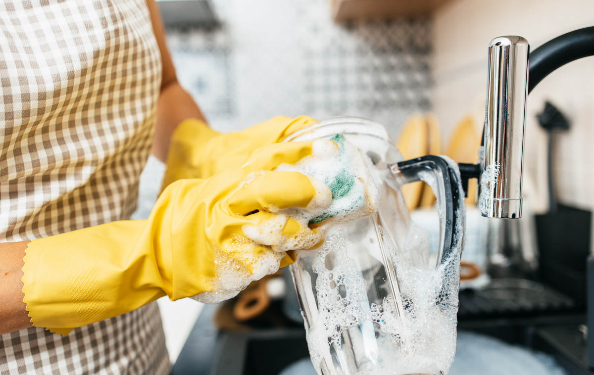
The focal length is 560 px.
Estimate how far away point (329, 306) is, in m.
0.472
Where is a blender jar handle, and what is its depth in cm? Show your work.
Pixel: (443, 194)
Opposite edges: (421, 157), (458, 245)
Apparent span = √((458 - 421)² + (245 - 157)²) = 95 px
True span ≈ 7.8 cm
Depth = focal length · true span / apparent span = 560 · 7.8 / 95 = 46.0 cm
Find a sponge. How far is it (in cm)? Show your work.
Pixel: (344, 183)
Opposite edges: (336, 134), (349, 219)
Apparent span = √((349 - 336)² + (219 - 134)²) = 86 px
True span ≈ 6.9 cm
Depth = focal length · true span / apparent span = 560 · 6.9 / 86 = 44.9 cm
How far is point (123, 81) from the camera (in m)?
0.603
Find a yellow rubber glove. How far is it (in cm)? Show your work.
Pixel: (172, 244)
Opposite edges: (26, 304), (323, 185)
Apparent span = √((323 - 26)² + (304 - 185)²) = 320 px
True span ≈ 27.6 cm
Depth = focal length · true span / apparent span = 560 · 27.6 / 320 = 48.3 cm
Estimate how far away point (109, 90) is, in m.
0.596
